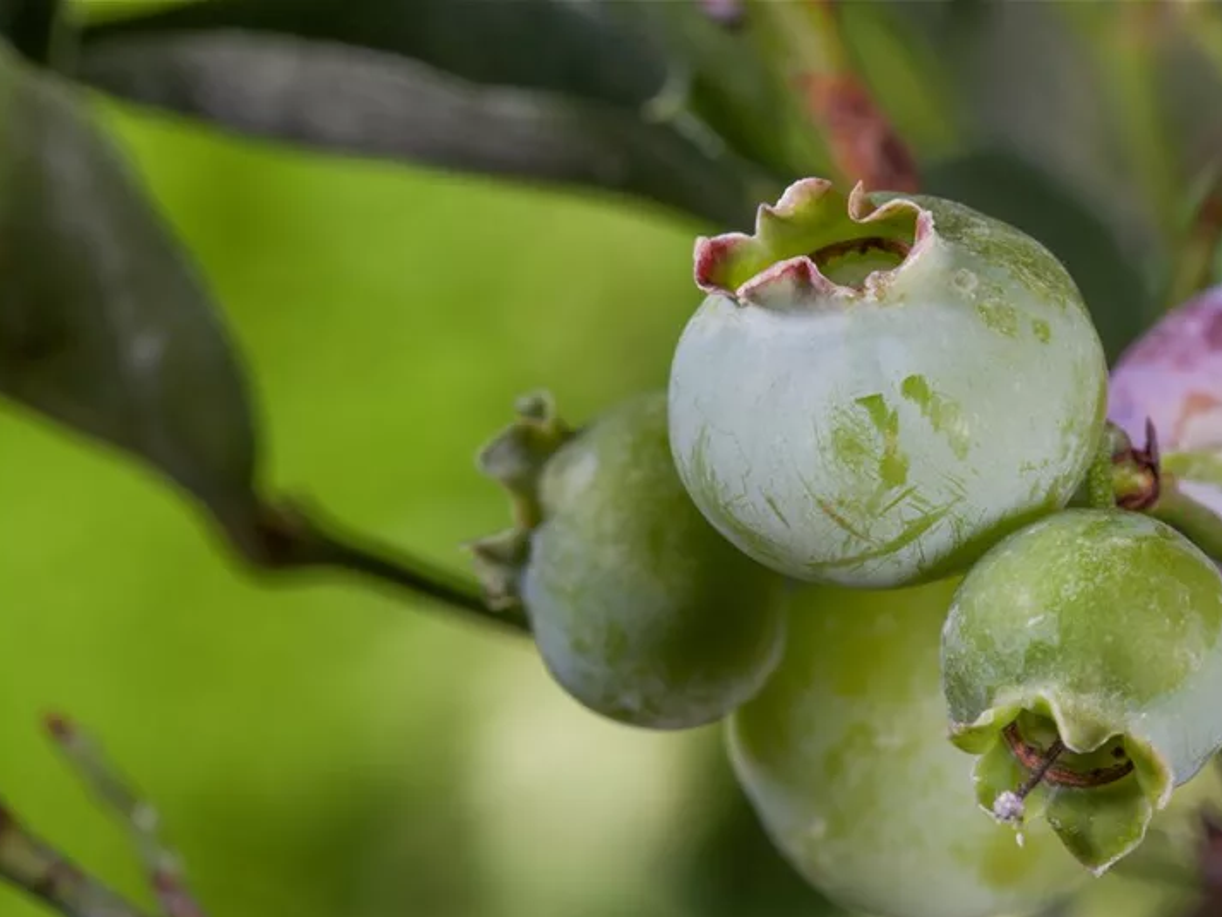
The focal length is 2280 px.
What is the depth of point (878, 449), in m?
0.06
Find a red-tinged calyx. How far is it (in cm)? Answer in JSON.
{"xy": [814, 245], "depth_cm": 5.9}
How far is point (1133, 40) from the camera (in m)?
0.11
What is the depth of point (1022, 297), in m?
0.06
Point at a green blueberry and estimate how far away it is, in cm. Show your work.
Pixel: (880, 386)
Edges: (670, 403), (1102, 369)
Size in pixels = √((1102 - 670)² + (403 - 369)²) = 433 px
Actual size ≈ 1.1 cm
Distance from the camera = focal length × actual size / size in pixels = 2280 × 1.1 / 433 = 5.8 cm
